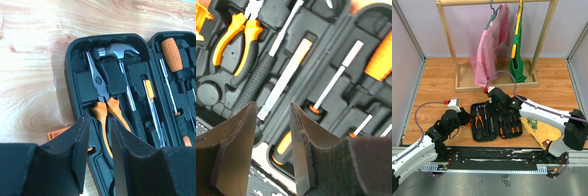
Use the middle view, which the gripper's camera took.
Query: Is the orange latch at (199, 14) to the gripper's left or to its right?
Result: Hmm, left.
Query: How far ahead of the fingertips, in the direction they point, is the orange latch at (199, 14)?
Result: That'd be 0.154 meters.
